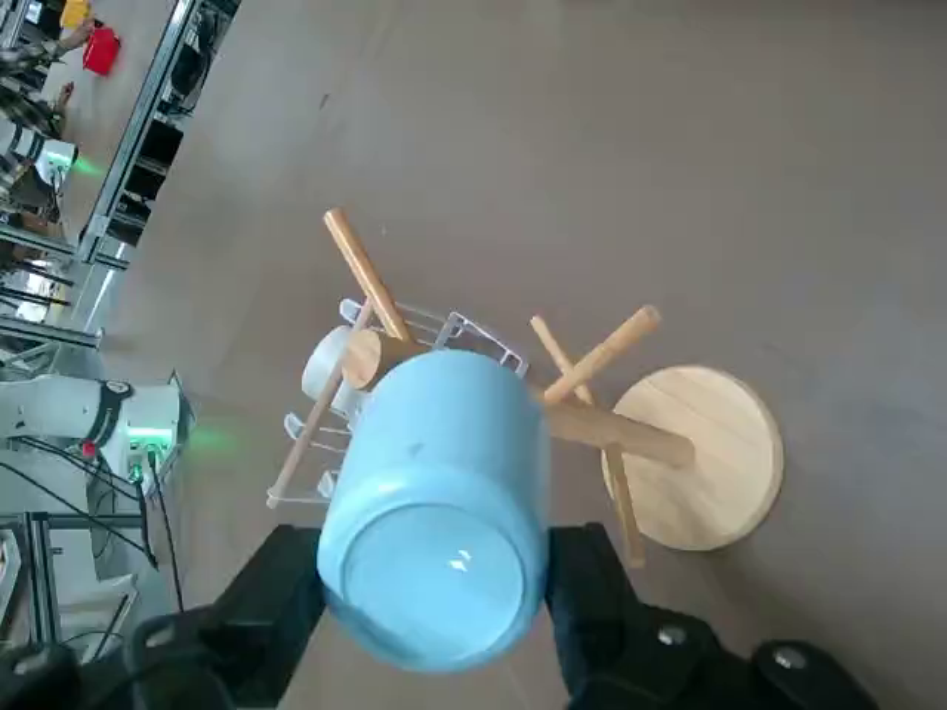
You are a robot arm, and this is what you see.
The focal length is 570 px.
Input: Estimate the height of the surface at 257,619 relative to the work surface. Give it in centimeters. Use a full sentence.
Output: Measured up from the work surface, the surface at 257,619 is at 42.0 cm.
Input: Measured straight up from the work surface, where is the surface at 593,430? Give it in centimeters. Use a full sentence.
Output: Relative to the work surface, the height of the surface at 593,430 is 16.7 cm.
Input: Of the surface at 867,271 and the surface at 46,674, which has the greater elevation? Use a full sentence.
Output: The one that's higher is the surface at 46,674.
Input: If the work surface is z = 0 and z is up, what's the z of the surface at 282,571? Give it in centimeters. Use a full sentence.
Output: The surface at 282,571 is 40.8 cm above the work surface.
